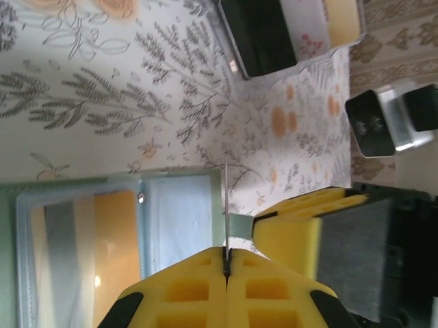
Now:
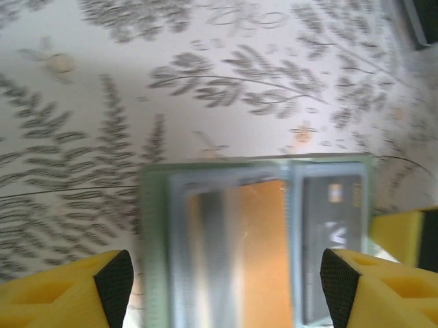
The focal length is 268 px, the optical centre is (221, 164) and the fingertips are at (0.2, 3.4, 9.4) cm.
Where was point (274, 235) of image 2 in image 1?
[127, 240]
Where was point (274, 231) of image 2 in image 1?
[127, 235]
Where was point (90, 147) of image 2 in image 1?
out of view
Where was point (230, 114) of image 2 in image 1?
[72, 134]
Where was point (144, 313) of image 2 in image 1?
out of view
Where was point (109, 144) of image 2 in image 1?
out of view
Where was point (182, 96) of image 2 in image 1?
[13, 117]
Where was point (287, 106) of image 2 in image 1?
[132, 125]
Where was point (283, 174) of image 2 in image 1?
[134, 187]
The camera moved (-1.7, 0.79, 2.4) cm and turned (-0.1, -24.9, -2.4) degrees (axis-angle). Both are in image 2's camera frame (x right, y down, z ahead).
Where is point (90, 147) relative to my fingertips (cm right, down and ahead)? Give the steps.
Match in image 1: out of view, so can't triangulate
Estimated depth: about 11.1 cm
Right of the camera = (x - centre x) * depth / focal length = (90 - 221) * 11.1 / 268 = -5.4 cm
Down from the camera = (y - centre y) * depth / focal length = (147 - 164) * 11.1 / 268 = -0.7 cm
Offset = (right, down, depth) - fingertips = (-5.4, -0.7, 11.1) - (0.2, 3.4, 9.4) = (-5.6, -4.1, 1.7) cm
Is that point where the fingertips would close? no
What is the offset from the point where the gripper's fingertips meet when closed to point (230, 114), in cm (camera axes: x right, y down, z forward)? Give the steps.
Match in image 1: (72, 134)
Lens distortion: small, but the point shifts too little to triangulate reliably
Estimated depth: about 14.0 cm
Right of the camera = (x - centre x) * depth / focal length = (230 - 221) * 14.0 / 268 = 0.5 cm
Down from the camera = (y - centre y) * depth / focal length = (114 - 164) * 14.0 / 268 = -2.6 cm
Offset = (right, down, depth) - fingertips = (0.5, -2.6, 14.0) - (0.2, 3.4, 9.4) = (0.3, -6.0, 4.6) cm
Is that point where the fingertips would close? no
